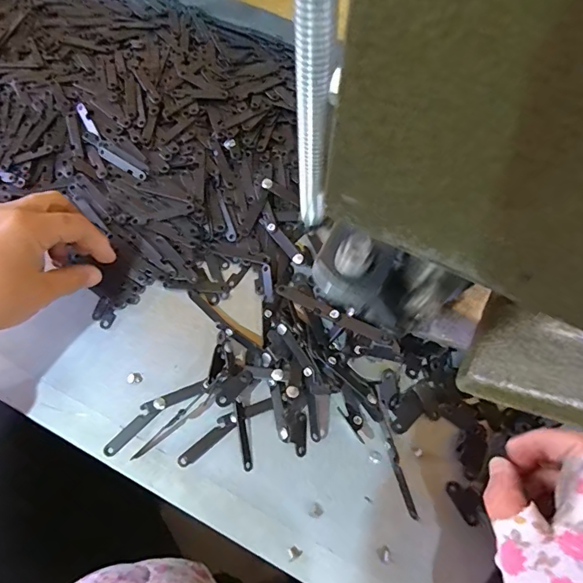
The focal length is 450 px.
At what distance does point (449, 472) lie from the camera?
310 mm

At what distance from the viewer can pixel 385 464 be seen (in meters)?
0.31

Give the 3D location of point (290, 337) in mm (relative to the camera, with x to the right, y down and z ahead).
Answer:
(-1, 33, 329)

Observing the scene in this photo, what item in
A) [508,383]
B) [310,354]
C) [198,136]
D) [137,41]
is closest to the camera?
[508,383]

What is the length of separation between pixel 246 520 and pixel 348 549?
6.9 cm

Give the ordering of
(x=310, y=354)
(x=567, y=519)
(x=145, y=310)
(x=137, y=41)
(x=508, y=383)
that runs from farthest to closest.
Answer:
(x=137, y=41)
(x=145, y=310)
(x=310, y=354)
(x=567, y=519)
(x=508, y=383)

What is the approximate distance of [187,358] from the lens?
1.106ft

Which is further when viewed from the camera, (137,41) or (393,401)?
(137,41)

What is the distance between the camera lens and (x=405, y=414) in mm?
324

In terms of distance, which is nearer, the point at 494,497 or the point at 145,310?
the point at 494,497

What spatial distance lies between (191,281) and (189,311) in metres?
0.02

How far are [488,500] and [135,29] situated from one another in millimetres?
498

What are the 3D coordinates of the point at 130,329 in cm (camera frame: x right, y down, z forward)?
(-12.4, 3.0, 34.9)

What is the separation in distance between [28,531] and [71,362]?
0.763 feet

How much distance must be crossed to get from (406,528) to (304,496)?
0.07 metres

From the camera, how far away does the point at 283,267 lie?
0.36 m

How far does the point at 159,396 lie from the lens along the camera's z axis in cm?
32.7

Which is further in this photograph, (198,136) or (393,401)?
(198,136)

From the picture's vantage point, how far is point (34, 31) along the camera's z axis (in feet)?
1.46

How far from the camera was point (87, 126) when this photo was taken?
40.2 cm

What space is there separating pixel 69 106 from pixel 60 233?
0.576 feet

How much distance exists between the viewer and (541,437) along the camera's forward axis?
0.847 feet

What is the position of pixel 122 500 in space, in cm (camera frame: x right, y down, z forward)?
(-18.7, 23.2, 50.3)
